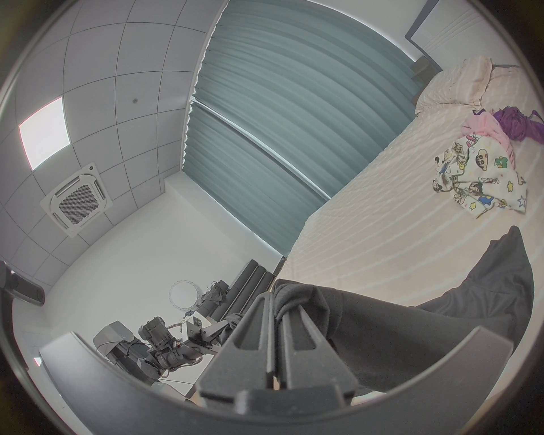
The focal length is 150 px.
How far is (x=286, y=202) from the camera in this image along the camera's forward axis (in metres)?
2.155

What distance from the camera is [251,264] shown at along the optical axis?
2552mm

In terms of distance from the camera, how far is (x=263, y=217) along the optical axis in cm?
254.7

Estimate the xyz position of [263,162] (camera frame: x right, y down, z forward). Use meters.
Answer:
(-0.101, -0.753, 1.922)

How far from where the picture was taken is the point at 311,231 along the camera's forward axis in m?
1.284

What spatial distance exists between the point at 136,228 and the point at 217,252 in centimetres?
166.7

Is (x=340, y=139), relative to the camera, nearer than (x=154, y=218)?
Yes

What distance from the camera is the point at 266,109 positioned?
1.486 metres

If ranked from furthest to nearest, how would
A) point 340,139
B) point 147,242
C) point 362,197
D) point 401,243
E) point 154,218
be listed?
point 154,218 → point 147,242 → point 340,139 → point 362,197 → point 401,243

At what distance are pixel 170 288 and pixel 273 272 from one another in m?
1.836

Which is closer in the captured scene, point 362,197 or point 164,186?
point 362,197

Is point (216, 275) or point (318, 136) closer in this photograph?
point (318, 136)

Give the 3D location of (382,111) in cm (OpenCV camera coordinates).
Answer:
(106.3, -101.2, 99.1)

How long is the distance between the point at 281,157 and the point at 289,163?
0.131 metres

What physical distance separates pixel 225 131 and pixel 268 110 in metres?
0.743

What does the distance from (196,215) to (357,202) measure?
272.6cm

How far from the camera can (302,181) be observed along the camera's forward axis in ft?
6.014

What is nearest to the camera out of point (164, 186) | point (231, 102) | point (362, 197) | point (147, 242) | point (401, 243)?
point (401, 243)

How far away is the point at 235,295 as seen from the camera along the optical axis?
2.101 meters

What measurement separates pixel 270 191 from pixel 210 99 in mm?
1632

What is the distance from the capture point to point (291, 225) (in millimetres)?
2363

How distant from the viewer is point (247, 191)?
2.372 metres

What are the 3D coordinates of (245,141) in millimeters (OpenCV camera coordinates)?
(-348, -1037, 1851)
